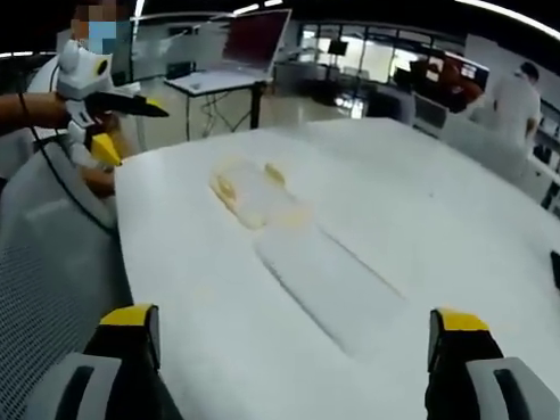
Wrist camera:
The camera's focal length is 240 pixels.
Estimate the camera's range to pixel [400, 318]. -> 24.0 centimetres
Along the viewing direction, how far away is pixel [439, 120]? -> 171.1 centimetres
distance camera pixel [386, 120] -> 105.3 centimetres
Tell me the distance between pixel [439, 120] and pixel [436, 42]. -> 310.1 centimetres
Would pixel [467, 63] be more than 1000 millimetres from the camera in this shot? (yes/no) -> Yes
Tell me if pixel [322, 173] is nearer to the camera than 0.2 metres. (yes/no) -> No
